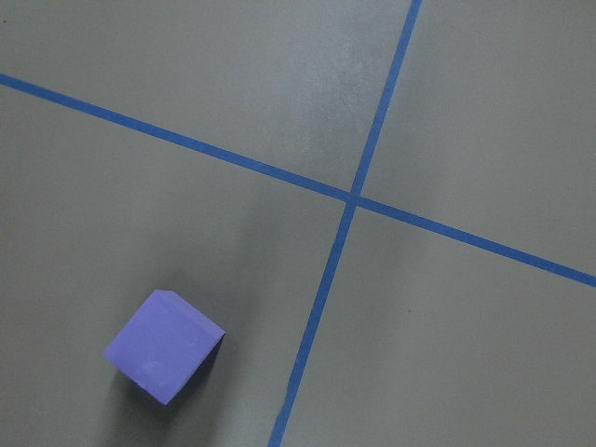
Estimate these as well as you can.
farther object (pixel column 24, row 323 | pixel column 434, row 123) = pixel column 434, row 123
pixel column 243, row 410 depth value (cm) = 37.0
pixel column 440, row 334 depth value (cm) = 39.3
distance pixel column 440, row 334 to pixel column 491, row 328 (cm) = 4.9
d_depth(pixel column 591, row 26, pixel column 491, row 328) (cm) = 6.3
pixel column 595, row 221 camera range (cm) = 42.1
